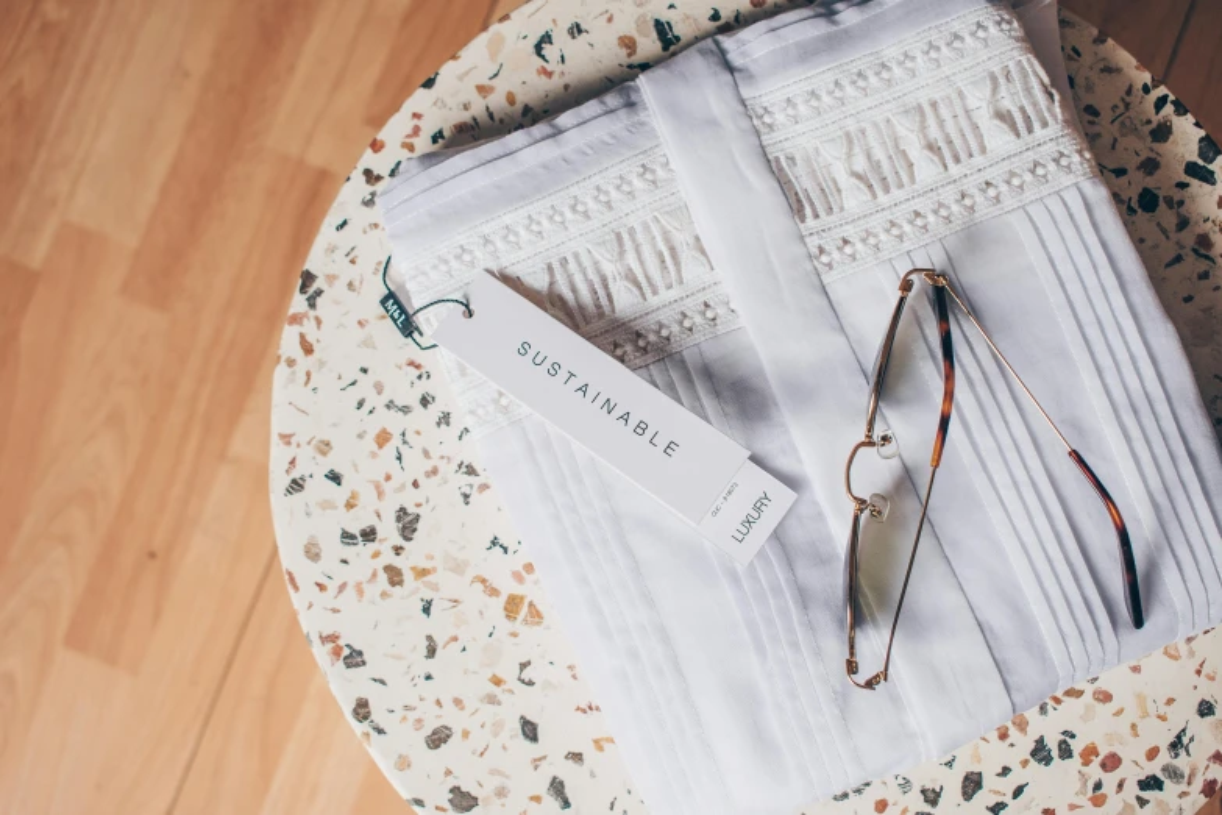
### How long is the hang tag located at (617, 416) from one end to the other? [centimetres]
~12.7 cm.

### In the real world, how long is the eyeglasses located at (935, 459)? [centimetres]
~13.5 cm.

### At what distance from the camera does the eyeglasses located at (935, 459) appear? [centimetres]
~35.0 cm.

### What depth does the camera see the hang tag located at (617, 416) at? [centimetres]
~35.3 cm.

